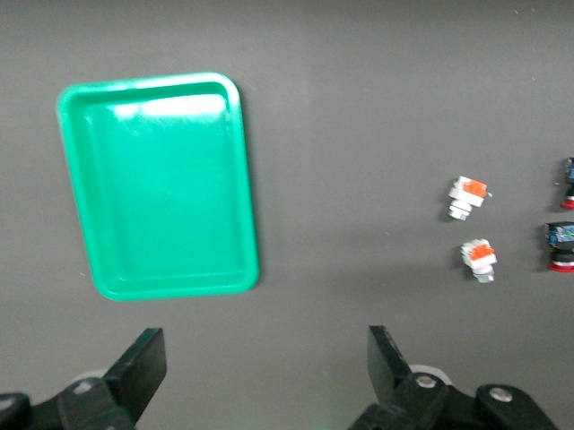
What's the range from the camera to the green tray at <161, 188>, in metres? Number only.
0.548

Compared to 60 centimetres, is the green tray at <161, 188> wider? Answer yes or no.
no

